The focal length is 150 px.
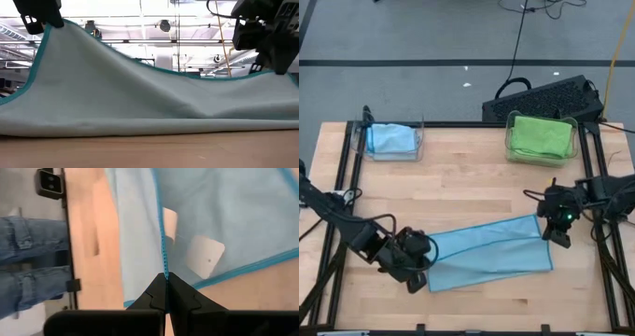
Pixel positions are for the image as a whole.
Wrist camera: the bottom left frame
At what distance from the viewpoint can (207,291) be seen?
6.50 inches

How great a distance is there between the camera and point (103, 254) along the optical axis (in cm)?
26.6

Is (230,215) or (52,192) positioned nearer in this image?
(230,215)

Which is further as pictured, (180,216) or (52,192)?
(52,192)

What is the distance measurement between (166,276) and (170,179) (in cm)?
14.4

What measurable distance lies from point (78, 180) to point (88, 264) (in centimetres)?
18.0

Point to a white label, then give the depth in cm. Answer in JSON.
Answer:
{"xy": [205, 256], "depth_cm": 16.6}

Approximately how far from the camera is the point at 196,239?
17.2 cm

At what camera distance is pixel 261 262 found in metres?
0.137

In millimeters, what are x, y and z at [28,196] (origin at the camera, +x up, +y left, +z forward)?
(983, 2110, 2585)

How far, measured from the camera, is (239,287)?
0.147m

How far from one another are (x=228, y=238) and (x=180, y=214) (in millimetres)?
63

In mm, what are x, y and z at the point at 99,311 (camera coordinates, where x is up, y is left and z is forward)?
(-14, 12, 36)

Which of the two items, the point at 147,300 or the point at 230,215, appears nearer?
the point at 147,300

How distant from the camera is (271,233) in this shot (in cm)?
13.3

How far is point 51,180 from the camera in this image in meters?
0.319

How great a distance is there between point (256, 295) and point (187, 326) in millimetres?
115

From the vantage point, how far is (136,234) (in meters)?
0.212
